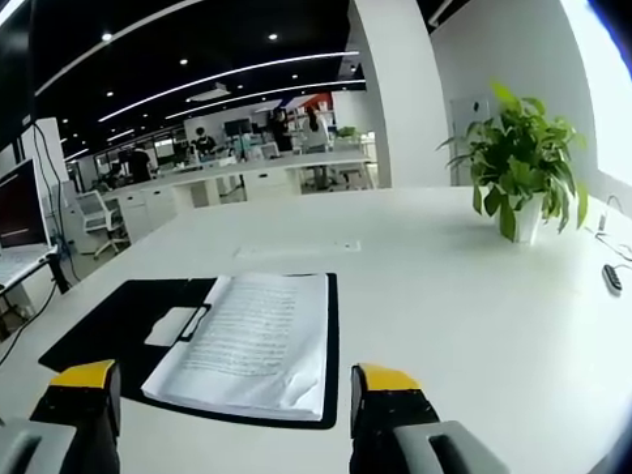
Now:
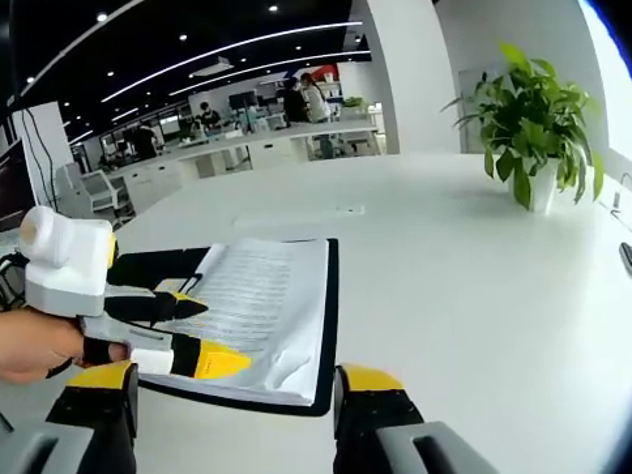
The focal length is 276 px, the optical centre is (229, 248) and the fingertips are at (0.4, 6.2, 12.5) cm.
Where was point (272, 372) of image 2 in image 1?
[286, 393]
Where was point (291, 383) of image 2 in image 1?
[304, 401]
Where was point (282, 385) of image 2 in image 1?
[296, 403]
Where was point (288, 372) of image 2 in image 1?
[301, 392]
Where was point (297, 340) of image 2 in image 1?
[305, 364]
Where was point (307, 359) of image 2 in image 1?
[315, 381]
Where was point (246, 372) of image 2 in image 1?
[262, 393]
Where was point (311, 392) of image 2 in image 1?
[320, 409]
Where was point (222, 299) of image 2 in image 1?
[233, 328]
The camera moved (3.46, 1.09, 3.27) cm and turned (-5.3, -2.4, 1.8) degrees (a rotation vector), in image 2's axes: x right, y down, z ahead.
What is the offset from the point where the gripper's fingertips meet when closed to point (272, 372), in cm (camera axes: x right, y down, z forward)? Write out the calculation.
Same point in image 1: (286, 393)
Lens distortion: too large to triangulate
Depth ≈ 23.4 cm
Right of the camera ≈ 4.0 cm
Down from the camera ≈ 11.4 cm
From the fingertips = (right, down, depth) − fingertips = (4.0, 11.4, 23.4) − (0.4, 6.2, 12.5) = (3.6, 5.2, 10.9) cm
Between the fingers? no
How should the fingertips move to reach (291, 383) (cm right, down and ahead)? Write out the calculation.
Same point in image 1: (304, 401)
Lens distortion: too large to triangulate
Depth ≈ 21.8 cm
Right of the camera ≈ 5.5 cm
Down from the camera ≈ 11.8 cm
From the fingertips = (right, down, depth) − fingertips = (5.5, 11.8, 21.8) − (0.4, 6.2, 12.5) = (5.1, 5.6, 9.3) cm
Between the fingers? no
